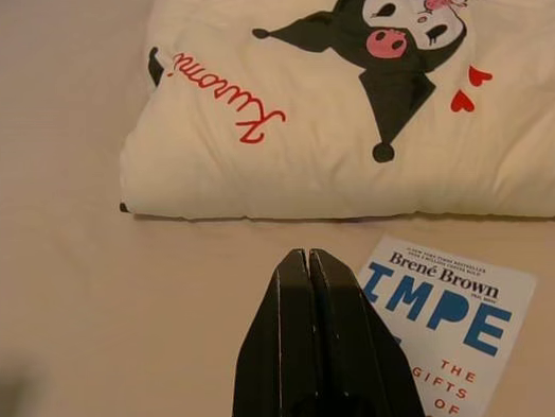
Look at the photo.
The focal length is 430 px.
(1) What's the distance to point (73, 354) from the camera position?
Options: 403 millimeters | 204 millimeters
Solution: 403 millimeters
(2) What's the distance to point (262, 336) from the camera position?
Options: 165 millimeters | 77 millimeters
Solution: 77 millimeters
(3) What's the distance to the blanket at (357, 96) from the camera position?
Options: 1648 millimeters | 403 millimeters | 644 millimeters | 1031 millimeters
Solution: 403 millimeters
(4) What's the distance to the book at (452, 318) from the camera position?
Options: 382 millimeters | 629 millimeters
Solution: 382 millimeters
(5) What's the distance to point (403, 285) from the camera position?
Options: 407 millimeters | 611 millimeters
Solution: 407 millimeters
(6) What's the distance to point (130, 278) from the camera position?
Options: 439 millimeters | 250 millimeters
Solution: 439 millimeters
